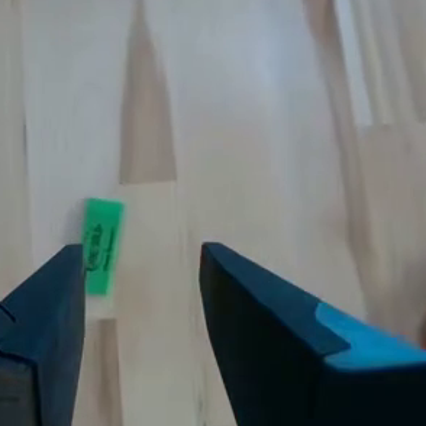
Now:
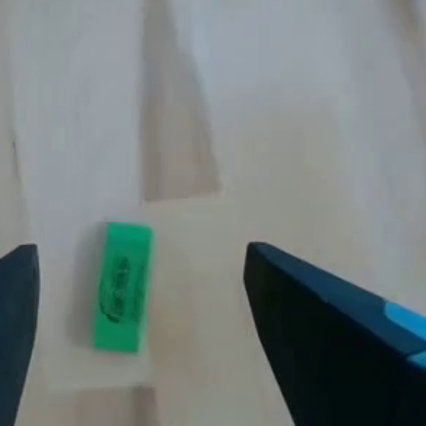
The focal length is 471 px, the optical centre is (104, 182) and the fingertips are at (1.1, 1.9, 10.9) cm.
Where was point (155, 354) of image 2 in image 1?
[118, 296]
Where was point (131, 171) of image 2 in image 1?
[111, 160]
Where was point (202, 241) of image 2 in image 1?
[160, 216]
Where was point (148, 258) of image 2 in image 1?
[118, 225]
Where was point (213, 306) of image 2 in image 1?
[164, 264]
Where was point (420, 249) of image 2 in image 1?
[320, 234]
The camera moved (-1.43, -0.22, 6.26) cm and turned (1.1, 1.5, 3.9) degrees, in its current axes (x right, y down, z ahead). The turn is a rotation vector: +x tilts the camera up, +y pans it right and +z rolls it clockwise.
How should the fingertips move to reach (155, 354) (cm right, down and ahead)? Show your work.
In image 1: (118, 296)
Lens distortion: small
Corrected for the turn = (118, 296) rotated by (-1.1, -1.5, -3.9) degrees = (114, 305)
Shift in y = 305 - 354 = -49 px
Pixels from centre = 305 - 182 = 123 px
Depth = (focal length * move down - pixels from centre * move ahead) / shift = (471 * (-0.22) - 123 * 6.26) / (-49) = (-103.62 - 769.98) / (-49) = -873.6 / (-49) = 17.8 cm
Right of the camera = (x - centre x) * depth / focal length = (155 - 104) * 17.8 / 471 = 1.9 cm
Down from the camera = (y - centre y) * depth / focal length = (354 - 182) * 17.8 / 471 = 6.5 cm
From the fingertips = (right, down, depth) - fingertips = (1.9, 6.5, 17.8) - (1.1, 1.9, 10.9) = (0.8, 4.6, 6.9) cm
Is that point where the fingertips would close? no
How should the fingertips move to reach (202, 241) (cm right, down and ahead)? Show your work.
In image 1: (160, 216)
Lens distortion: small
Corrected for the turn = (160, 216) rotated by (-1.1, -1.5, -3.9) degrees = (150, 222)
Shift in x = 150 - 202 = -52 px
Pixels from centre = 150 - 104 = 46 px
Depth = (focal length * move right - pixels from centre * move ahead) / shift = (471 * (-1.43) - 46 * 6.26) / (-52) = (-673.53 - 287.96) / (-52) = -961.49 / (-52) = 18.5 cm
Right of the camera = (x - centre x) * depth / focal length = (202 - 104) * 18.5 / 471 = 3.8 cm
Down from the camera = (y - centre y) * depth / focal length = (241 - 182) * 18.5 / 471 = 2.3 cm
From the fingertips = (right, down, depth) - fingertips = (3.8, 2.3, 18.5) - (1.1, 1.9, 10.9) = (2.7, 0.4, 7.6) cm
Is that point where the fingertips would close? no
